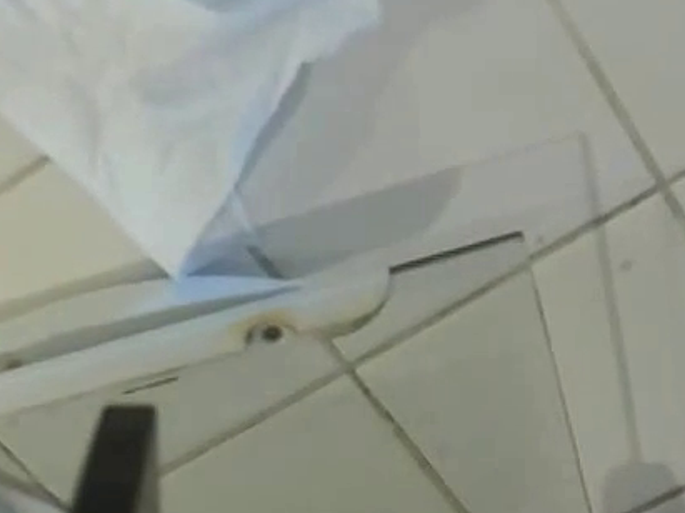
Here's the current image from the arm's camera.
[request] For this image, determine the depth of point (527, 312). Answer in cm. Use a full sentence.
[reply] In this image, the depth of point (527, 312) is roughly 40.0 cm.
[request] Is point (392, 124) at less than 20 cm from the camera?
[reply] No
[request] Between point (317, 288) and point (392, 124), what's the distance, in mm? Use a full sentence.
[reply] The estimated distance from point (392, 124) to point (317, 288) is 59 mm.
